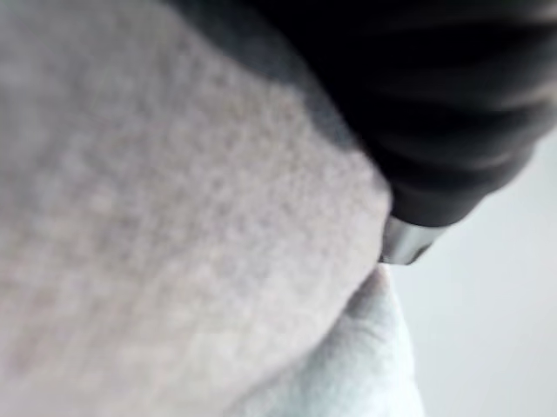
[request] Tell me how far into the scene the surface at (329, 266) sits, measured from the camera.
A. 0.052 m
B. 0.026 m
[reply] A
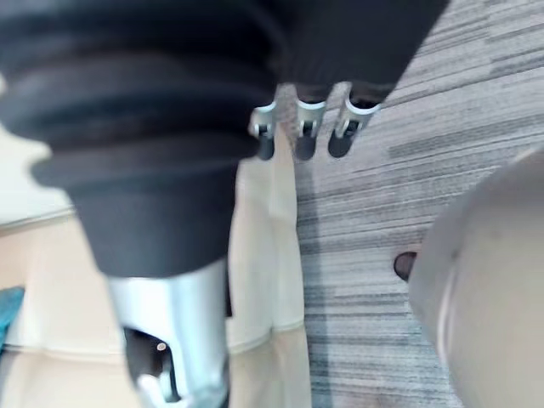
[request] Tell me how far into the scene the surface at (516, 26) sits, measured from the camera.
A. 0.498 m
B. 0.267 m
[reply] A
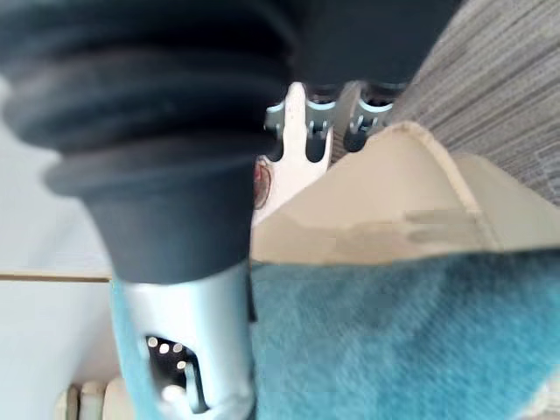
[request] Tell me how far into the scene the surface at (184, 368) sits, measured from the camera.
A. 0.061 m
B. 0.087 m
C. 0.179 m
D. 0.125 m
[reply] A
